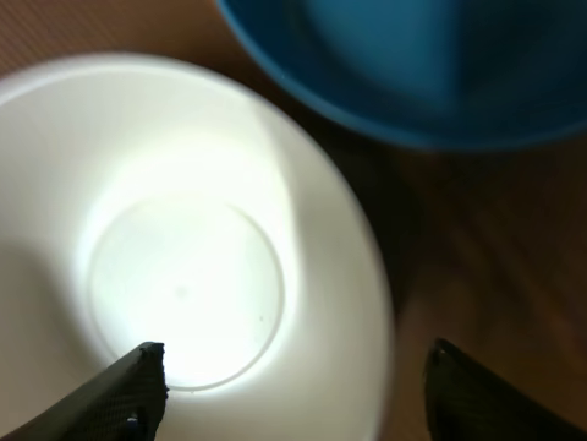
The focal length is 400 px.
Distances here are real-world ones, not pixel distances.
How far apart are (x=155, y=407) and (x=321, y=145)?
0.125 meters

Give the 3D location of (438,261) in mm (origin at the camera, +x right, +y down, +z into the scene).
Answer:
(64, 18, 178)

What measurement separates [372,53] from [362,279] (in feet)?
0.349

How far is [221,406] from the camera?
0.178 meters

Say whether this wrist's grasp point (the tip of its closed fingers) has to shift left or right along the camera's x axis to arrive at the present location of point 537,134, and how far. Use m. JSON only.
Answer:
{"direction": "right", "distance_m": 0.072}

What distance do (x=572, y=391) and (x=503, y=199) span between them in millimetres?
91

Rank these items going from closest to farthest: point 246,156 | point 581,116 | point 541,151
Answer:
point 581,116 → point 246,156 → point 541,151

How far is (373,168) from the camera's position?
17.8cm

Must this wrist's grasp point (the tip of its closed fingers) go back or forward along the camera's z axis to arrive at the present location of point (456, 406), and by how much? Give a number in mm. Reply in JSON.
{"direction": "back", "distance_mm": 18}

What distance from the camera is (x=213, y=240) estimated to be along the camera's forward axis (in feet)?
0.591

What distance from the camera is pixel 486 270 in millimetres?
177

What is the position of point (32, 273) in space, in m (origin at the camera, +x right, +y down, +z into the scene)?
(-0.112, 0.023, 0.167)

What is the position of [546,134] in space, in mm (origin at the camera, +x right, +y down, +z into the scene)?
(71, -24, 112)

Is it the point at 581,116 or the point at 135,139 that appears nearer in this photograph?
the point at 581,116

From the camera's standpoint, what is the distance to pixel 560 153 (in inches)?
6.83

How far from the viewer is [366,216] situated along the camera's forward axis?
0.179m

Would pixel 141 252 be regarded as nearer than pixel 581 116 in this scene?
No

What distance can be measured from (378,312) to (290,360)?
0.219 ft

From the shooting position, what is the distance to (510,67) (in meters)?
0.172

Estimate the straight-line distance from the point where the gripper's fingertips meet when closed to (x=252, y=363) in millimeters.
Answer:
92

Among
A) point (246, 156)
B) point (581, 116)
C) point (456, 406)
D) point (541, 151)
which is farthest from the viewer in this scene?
point (541, 151)

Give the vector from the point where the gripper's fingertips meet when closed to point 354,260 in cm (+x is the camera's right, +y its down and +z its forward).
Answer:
(2.2, -2.1, 3.2)

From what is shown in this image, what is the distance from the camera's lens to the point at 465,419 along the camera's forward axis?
75 millimetres

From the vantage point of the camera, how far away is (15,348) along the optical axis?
15.9cm

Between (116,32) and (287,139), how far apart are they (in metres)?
0.119

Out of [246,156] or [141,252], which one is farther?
[141,252]

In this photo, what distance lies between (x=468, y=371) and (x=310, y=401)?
8.9 cm
